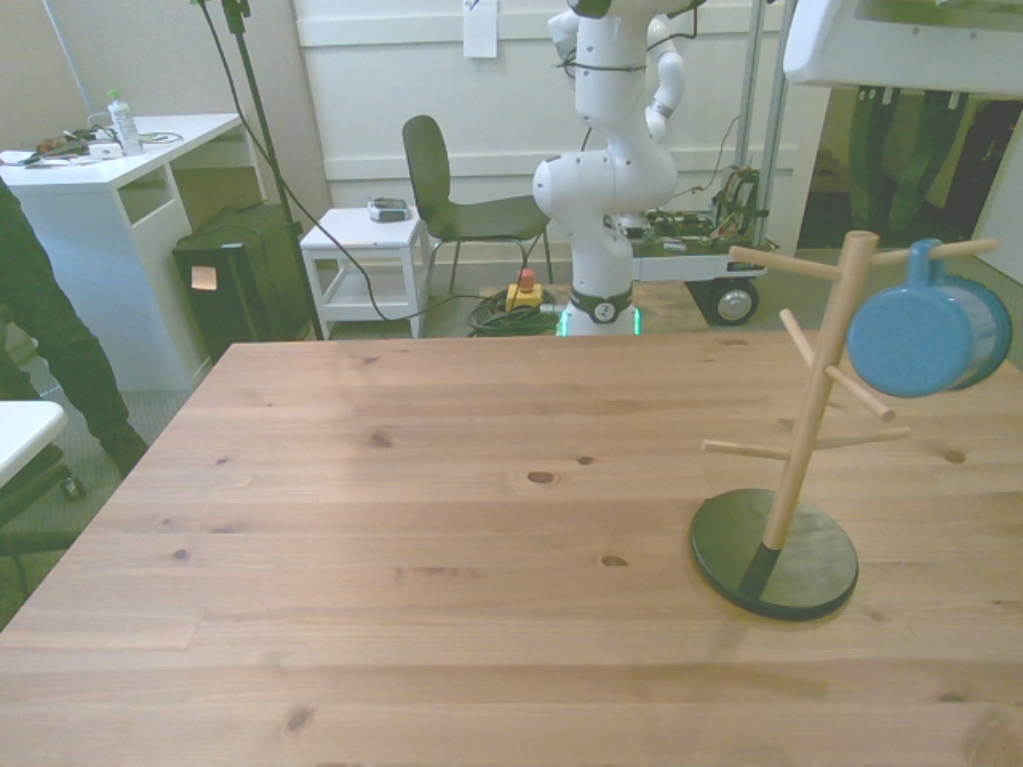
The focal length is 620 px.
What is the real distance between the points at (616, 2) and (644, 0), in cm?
4.0
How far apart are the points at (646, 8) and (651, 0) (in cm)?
1.4
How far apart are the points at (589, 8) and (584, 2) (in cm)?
1.2
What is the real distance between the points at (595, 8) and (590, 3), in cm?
1.2
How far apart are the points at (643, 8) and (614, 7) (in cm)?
4.4
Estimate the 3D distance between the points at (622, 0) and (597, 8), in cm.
3.4
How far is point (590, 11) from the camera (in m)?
0.819
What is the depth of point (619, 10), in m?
0.825
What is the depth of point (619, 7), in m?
0.818
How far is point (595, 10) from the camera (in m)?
0.816
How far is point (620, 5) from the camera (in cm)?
81.6
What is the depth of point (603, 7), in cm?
81.1
